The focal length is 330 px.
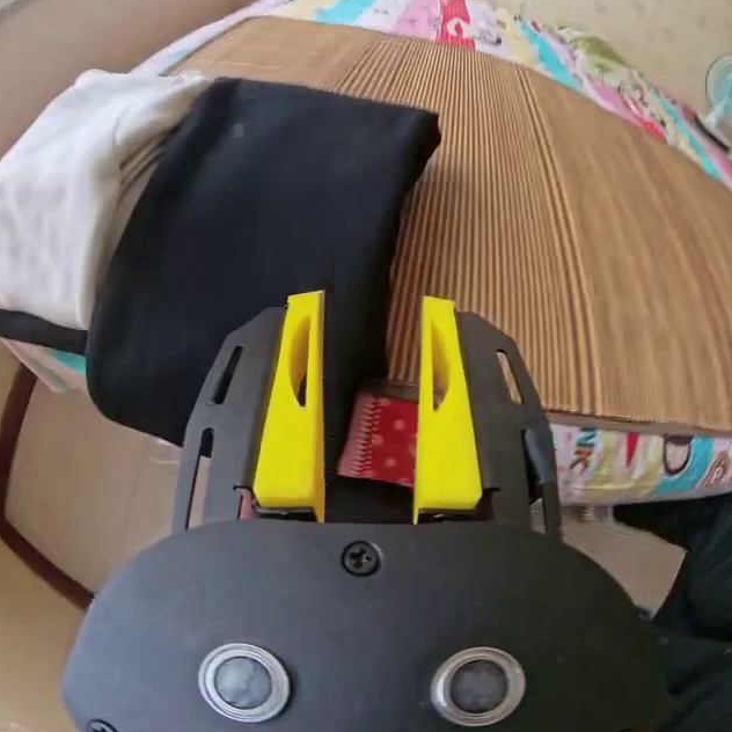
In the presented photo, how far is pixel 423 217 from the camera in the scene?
1.421ft

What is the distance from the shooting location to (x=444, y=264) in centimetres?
41.0

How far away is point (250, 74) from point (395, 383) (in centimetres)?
72.6

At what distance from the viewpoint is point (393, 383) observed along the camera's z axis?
0.357 m

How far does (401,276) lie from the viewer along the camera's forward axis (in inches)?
15.65

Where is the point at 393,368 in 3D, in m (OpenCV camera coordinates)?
(0.030, 0.003, 0.362)

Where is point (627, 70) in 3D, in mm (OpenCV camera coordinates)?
(1332, -1405, 839)

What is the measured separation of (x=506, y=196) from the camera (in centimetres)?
46.8

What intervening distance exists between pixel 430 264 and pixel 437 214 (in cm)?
9.5

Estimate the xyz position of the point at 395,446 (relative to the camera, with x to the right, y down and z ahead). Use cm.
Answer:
(3.0, 8.4, 34.0)

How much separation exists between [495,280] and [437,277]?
3.29 inches

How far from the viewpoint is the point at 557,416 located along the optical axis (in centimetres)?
35.9

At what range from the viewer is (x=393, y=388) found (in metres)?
0.355

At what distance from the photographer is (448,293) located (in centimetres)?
39.4

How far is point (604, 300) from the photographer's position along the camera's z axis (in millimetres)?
419
